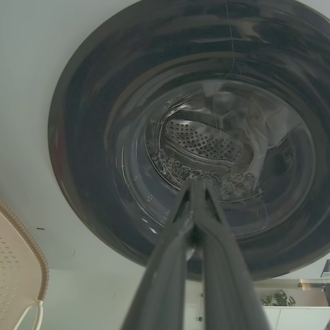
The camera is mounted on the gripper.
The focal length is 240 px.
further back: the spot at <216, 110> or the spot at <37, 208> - The spot at <37, 208>
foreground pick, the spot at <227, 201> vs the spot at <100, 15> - The spot at <100, 15>
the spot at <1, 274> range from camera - 458mm
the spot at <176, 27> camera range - 276mm
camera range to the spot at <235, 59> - 284mm
